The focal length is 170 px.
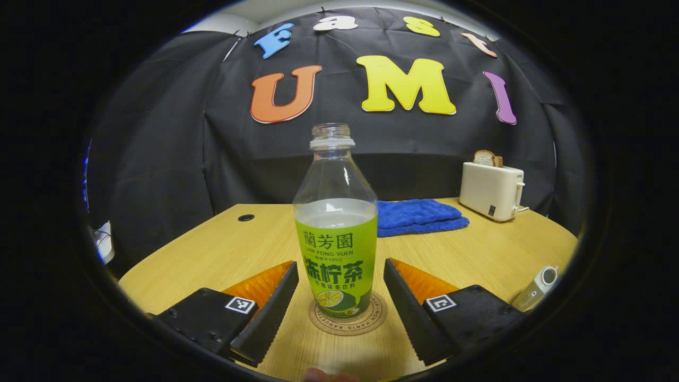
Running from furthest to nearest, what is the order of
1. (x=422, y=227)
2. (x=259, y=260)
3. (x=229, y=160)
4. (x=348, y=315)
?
(x=229, y=160) > (x=422, y=227) > (x=259, y=260) > (x=348, y=315)

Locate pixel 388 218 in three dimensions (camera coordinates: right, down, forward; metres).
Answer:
(0.119, 0.064, 0.396)

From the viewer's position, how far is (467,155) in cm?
52.9

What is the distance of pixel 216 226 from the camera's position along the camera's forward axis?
406 millimetres

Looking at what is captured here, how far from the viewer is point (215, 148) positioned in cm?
59.3

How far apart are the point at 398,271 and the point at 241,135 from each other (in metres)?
0.73

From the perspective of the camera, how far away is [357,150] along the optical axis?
0.55 m

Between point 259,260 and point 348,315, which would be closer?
point 348,315

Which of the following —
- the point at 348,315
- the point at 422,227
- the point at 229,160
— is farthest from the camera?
the point at 229,160

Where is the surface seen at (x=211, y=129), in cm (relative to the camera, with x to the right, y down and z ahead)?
(-59.0, -34.7, 56.2)

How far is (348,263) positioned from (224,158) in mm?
754

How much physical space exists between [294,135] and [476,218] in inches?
26.64

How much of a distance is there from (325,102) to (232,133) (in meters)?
0.41

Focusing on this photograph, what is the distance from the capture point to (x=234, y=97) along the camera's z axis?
0.54 meters

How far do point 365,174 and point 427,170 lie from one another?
233 millimetres

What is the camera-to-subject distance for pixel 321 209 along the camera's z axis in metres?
0.11

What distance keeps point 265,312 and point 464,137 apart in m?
0.79

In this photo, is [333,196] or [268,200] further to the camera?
[268,200]

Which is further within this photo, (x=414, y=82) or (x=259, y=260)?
(x=414, y=82)

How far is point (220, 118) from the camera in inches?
21.61

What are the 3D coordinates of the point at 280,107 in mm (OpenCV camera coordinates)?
(-231, -388, 551)

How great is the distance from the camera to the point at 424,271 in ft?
0.36

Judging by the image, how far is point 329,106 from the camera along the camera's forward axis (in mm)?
533
